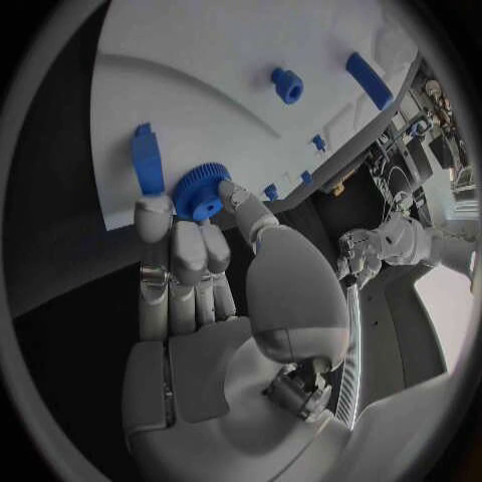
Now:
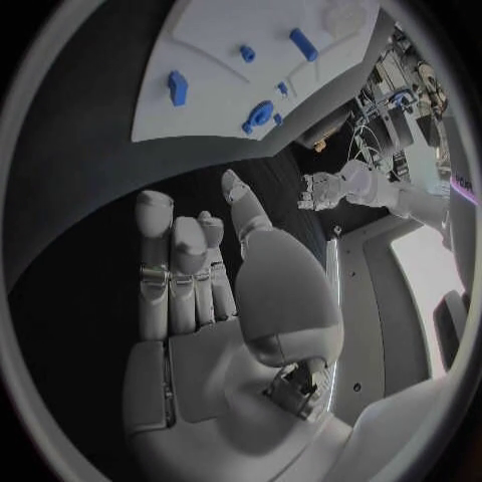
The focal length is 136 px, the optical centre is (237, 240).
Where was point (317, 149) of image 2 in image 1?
[336, 193]
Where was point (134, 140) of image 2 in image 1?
[109, 228]
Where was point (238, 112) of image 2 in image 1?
[261, 177]
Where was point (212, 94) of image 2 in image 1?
[222, 158]
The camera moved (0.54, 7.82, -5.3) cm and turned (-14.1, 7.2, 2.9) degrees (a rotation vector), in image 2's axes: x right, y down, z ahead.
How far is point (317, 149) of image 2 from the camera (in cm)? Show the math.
Match in image 1: (336, 193)
Lens distortion: too large to triangulate
Depth ≈ 172.0 cm
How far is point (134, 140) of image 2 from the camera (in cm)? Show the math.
Match in image 1: (109, 228)
Lens distortion: too large to triangulate
Depth ≈ 12.1 cm
